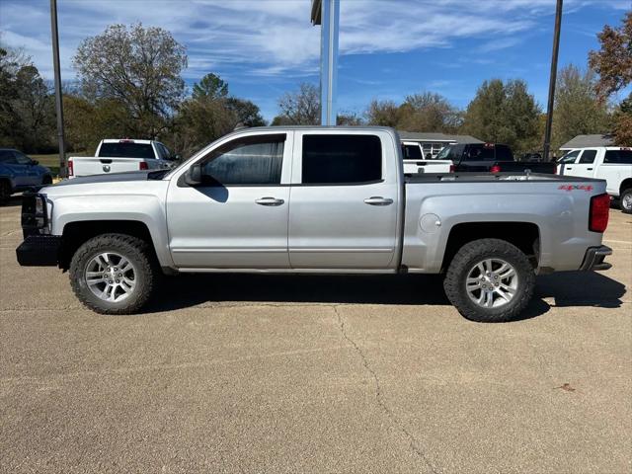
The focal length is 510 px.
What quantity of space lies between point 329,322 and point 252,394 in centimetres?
162

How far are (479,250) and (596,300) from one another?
2.00 m

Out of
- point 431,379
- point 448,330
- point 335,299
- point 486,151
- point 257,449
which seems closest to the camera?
point 257,449

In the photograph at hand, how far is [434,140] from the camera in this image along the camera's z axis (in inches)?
2152

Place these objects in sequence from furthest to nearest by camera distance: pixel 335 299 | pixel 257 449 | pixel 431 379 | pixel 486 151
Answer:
pixel 486 151 → pixel 335 299 → pixel 431 379 → pixel 257 449

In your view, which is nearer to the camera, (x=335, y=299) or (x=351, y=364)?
(x=351, y=364)

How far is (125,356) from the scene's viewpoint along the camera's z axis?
166 inches

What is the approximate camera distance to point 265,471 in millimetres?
2781

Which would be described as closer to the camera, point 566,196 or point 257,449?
point 257,449

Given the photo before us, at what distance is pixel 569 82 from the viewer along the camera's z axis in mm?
58125

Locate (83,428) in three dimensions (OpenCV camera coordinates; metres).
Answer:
(-1.44, 1.18, 3.16)

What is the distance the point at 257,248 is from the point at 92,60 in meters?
30.2

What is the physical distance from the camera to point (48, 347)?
4.39 m

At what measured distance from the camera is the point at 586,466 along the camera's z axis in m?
2.88

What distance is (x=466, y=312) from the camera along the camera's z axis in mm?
5164

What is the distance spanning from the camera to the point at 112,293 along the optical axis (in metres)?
5.22

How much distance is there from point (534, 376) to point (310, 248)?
7.51 feet

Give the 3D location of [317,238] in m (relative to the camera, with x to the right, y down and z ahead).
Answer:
(0.01, 0.01, 5.08)

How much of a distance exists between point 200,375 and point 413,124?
69.5 m

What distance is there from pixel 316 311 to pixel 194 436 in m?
2.49

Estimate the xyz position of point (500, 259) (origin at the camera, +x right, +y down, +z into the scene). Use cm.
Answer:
(184, 22, 511)

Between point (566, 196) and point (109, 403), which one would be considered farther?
point (566, 196)

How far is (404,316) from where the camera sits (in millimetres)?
5320
